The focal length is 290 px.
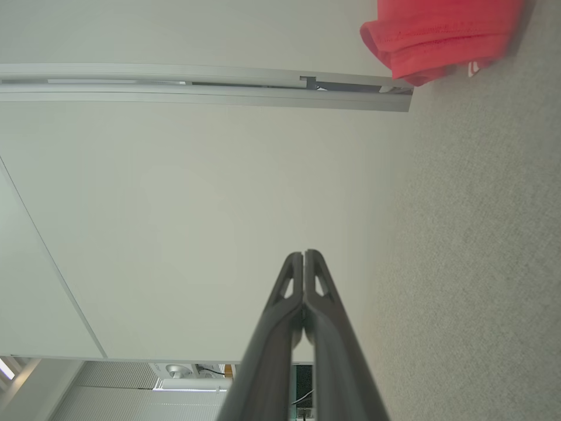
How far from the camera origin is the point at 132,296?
38.54 inches

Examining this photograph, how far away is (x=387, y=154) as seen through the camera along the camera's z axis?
0.673 m

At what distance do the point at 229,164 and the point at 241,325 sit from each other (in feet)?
1.979

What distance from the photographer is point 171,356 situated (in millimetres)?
1123

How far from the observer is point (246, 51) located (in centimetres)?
59.0

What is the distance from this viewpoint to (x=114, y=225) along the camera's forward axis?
837 millimetres

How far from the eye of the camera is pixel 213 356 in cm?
111.7

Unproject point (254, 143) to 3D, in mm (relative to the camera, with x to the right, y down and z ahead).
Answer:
(-60, -158, 688)

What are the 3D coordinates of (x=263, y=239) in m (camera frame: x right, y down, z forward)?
(-0.046, 0.083, 0.829)

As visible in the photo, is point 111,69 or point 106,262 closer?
point 111,69

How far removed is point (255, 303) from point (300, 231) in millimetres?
324

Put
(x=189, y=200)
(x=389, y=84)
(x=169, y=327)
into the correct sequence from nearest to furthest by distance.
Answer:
(x=389, y=84), (x=189, y=200), (x=169, y=327)

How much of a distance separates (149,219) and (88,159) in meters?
0.206

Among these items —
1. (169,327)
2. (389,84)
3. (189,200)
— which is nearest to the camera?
(389,84)

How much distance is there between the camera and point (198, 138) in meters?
0.693

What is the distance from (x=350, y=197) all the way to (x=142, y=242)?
606mm

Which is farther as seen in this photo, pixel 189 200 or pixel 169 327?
pixel 169 327

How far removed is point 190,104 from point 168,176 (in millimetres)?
195

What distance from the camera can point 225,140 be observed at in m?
0.689

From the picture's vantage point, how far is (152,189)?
30.40 inches

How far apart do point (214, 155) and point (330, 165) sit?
283 millimetres

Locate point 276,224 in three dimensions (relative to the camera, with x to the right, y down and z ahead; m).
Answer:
(-0.009, 0.038, 0.801)

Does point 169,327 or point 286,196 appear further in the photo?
point 169,327
